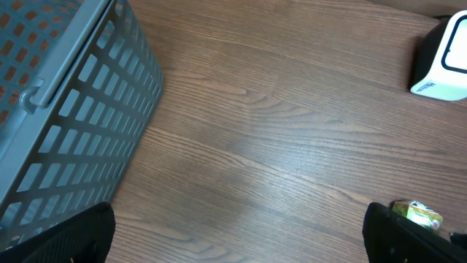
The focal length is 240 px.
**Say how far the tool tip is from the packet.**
430 millimetres

